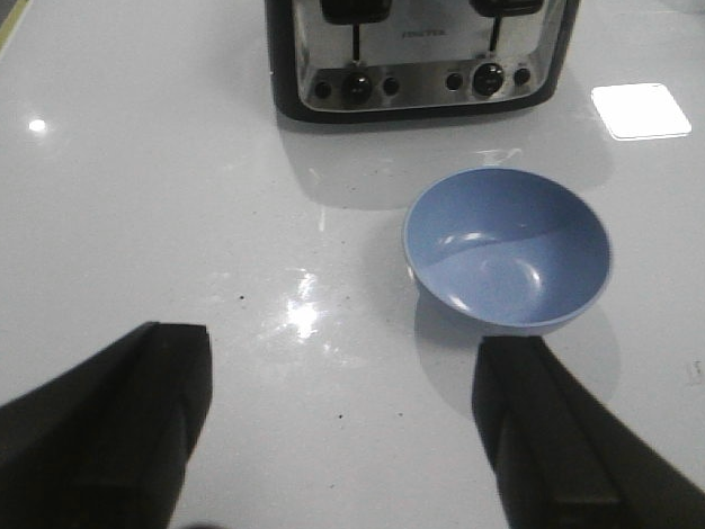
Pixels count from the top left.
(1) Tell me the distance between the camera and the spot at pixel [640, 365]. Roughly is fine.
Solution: 15 inches.
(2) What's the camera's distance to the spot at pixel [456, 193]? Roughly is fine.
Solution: 16 inches.
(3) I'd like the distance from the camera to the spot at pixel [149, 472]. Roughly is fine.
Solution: 3 inches.
